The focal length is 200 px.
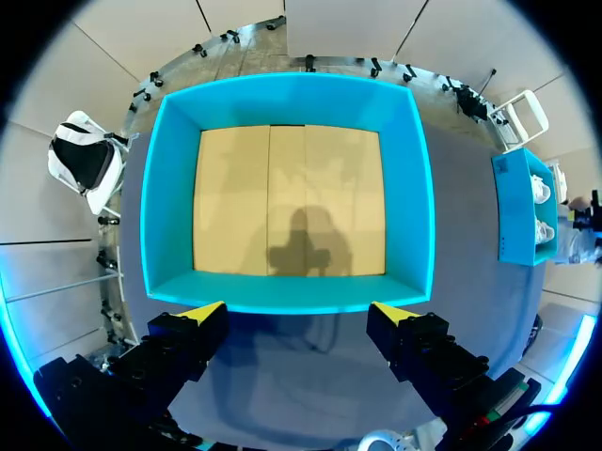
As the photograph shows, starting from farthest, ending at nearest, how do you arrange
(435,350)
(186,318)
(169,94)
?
(169,94), (186,318), (435,350)

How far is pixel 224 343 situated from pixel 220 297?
0.655 feet

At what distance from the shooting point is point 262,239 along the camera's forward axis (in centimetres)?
33.7

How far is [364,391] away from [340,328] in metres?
0.215

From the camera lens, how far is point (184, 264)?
306 mm

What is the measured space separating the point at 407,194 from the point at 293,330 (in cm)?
30.7

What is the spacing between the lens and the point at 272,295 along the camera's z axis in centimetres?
24.2

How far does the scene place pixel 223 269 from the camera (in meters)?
0.336

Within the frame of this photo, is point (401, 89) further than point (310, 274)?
No

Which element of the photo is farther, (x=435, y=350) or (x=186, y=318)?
(x=186, y=318)

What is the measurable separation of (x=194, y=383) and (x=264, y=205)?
483mm

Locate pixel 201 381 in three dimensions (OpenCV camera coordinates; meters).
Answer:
(-0.241, 0.376, 0.341)

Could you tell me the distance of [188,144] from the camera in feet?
0.973

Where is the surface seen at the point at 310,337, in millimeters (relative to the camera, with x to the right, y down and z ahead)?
(22, 206, 342)

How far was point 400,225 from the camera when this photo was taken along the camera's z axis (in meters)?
0.286

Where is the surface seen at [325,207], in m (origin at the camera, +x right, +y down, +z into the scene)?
(0.046, -0.039, 0.338)

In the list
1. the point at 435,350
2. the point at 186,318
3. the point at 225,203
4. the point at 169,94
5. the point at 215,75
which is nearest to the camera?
the point at 435,350

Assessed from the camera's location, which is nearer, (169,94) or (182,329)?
(182,329)

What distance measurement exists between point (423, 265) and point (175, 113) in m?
0.428

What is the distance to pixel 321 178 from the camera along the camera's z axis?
0.338 meters

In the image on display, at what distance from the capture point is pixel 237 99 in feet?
0.809

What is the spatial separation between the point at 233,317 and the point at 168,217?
21.6cm

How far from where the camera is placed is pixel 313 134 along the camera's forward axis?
13.26 inches
